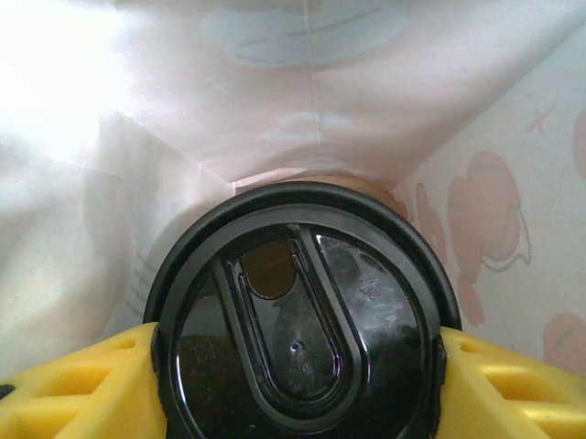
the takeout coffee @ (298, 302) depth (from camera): 3.4 in.
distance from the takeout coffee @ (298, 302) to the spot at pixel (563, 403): 2.1 in.
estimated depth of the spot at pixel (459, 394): 2.9 in.
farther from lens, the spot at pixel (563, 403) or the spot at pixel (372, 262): The spot at pixel (372, 262).
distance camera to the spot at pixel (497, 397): 2.4 in.
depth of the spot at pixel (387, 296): 3.4 in.
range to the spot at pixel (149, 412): 3.1 in.
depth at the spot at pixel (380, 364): 3.3 in.
